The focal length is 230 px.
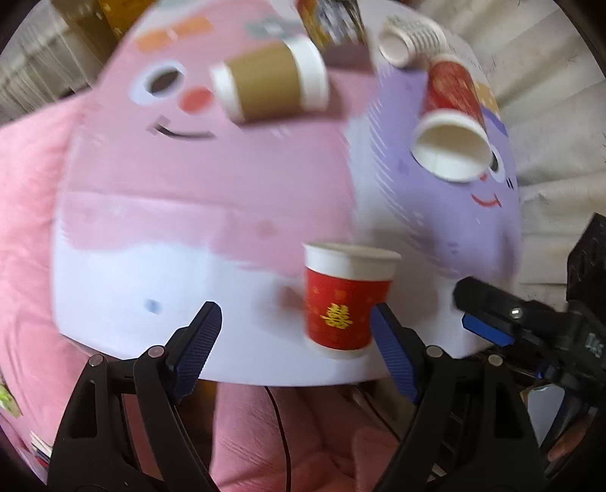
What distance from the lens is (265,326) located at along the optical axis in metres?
0.207

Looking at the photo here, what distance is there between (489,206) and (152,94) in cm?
48.0

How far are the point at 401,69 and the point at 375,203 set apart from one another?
22.3cm

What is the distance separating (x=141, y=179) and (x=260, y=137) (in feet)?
0.428

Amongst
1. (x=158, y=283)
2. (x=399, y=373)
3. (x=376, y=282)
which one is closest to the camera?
(x=399, y=373)

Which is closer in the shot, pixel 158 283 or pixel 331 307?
pixel 331 307

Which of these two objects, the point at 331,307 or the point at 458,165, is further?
the point at 458,165

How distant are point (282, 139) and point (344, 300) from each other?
0.161 m

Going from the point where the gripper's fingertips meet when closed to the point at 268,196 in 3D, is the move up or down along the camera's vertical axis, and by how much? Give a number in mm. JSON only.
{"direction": "up", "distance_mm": 75}

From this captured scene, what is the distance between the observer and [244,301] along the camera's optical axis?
20.5cm

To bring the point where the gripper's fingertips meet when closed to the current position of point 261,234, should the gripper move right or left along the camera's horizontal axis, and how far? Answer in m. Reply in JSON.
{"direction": "left", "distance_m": 0.034}

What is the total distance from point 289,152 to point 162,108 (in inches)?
6.19

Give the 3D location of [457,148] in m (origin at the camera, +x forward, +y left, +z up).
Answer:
(0.194, -0.168, 0.097)

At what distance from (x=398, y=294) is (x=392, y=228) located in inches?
2.81

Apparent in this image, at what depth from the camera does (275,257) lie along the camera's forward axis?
211mm

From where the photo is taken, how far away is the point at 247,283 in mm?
206

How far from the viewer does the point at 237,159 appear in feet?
0.683

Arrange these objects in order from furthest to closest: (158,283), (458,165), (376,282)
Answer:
(458,165), (158,283), (376,282)

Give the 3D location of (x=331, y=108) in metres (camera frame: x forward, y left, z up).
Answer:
(0.225, -0.035, 0.143)

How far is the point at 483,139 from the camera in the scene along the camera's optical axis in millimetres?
155

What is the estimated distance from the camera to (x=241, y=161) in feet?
0.684

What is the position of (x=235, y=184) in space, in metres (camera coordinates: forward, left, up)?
(0.207, 0.059, 0.051)

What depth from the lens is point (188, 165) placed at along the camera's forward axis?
200mm

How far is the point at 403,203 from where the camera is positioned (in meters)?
0.233

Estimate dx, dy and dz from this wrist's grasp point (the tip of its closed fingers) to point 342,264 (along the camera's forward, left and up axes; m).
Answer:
(0.009, -0.026, 0.020)

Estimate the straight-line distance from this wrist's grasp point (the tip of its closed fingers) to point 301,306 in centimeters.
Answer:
8.8

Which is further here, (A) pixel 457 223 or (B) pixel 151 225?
(A) pixel 457 223
